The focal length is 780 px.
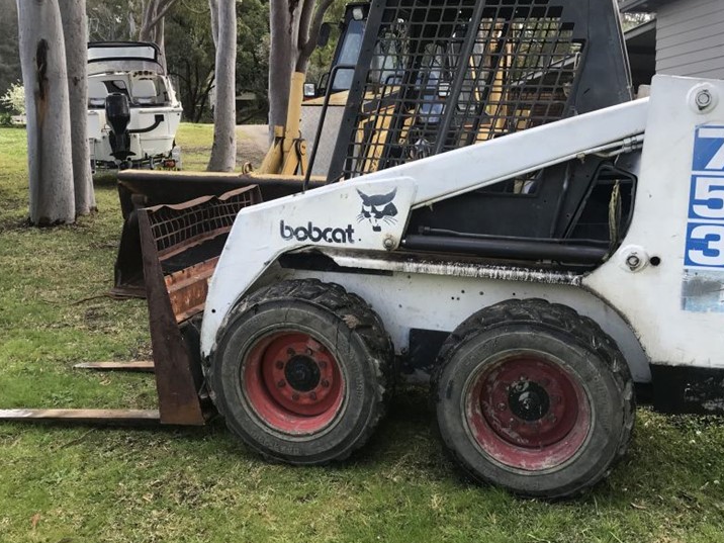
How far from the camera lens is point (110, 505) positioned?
11.5ft

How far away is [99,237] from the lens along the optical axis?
10345 millimetres

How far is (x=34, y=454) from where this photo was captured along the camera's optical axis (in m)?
4.03

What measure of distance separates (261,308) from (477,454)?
4.01 feet

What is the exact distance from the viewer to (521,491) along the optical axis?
3.41 metres

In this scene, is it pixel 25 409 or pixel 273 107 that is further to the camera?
pixel 273 107

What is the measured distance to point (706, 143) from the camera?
315 cm

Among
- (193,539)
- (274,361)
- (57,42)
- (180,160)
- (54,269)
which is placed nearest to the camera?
(193,539)

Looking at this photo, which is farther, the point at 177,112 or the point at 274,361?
the point at 177,112

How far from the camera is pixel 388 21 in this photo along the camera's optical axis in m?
3.90

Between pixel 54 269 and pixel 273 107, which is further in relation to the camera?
pixel 273 107

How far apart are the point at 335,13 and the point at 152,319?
2391 cm

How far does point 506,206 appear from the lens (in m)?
3.62

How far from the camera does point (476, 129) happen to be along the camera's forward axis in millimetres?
3760

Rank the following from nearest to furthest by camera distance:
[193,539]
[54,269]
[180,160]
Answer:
1. [193,539]
2. [54,269]
3. [180,160]

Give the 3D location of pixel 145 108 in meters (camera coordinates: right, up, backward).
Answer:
(-4.42, 3.32, -16.03)

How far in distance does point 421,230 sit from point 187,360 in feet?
4.53

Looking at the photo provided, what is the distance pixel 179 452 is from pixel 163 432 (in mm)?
291

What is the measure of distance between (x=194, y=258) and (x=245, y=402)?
5.63ft

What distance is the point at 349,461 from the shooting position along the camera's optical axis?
12.6 ft

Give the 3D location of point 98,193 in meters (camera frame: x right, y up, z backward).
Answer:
(-4.90, 1.45, -14.66)

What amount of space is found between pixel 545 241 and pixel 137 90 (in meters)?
15.3

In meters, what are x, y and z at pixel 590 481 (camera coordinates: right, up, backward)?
(0.97, -0.90, -3.30)
